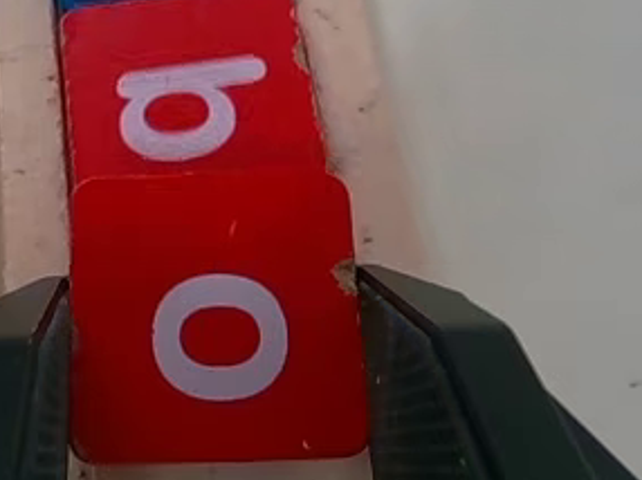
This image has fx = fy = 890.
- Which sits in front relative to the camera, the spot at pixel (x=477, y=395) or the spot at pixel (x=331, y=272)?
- the spot at pixel (x=477, y=395)
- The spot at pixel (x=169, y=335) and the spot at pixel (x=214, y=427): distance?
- approx. 1.1 centimeters
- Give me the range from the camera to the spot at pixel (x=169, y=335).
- approx. 9.2 centimeters
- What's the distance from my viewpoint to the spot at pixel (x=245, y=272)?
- approx. 9.5 centimeters
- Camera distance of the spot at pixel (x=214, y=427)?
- approx. 9.2 centimeters
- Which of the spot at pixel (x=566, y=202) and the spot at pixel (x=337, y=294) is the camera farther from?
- the spot at pixel (x=566, y=202)
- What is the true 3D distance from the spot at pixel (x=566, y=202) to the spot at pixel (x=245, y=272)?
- approx. 6.4 centimeters
